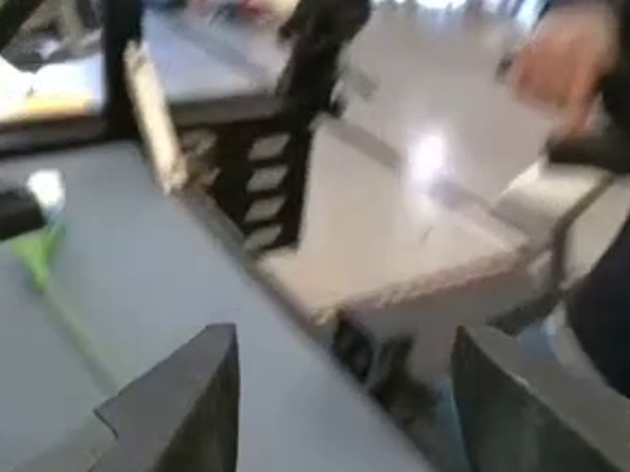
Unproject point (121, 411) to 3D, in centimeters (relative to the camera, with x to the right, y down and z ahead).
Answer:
(-2.1, 1.9, 7.4)

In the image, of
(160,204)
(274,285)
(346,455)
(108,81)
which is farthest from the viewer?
(108,81)

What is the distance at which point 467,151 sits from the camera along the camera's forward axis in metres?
3.316

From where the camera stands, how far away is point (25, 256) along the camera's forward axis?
538 mm

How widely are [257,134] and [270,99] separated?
5.9 centimetres

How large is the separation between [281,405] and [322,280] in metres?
1.760

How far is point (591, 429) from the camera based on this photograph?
0.072 meters

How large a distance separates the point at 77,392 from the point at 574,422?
40.8 centimetres

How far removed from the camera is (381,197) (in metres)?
2.788

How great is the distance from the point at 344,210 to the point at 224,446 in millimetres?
2573

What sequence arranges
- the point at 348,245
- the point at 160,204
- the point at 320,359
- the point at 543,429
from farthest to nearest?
the point at 348,245, the point at 160,204, the point at 320,359, the point at 543,429

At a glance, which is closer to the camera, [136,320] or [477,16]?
[136,320]

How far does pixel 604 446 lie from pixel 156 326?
0.457m

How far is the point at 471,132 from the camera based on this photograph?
355.7cm

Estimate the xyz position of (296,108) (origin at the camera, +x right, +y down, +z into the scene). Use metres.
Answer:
(-0.024, -0.156, 0.869)

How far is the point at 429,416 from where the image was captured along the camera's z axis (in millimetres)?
425

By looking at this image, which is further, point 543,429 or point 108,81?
point 108,81

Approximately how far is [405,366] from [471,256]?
6.874ft

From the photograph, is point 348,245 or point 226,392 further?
point 348,245

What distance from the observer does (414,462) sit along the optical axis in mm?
426

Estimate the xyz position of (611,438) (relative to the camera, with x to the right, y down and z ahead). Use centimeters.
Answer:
(2.9, 2.0, 7.0)

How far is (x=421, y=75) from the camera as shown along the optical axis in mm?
4261

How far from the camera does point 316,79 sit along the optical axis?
34.52 inches
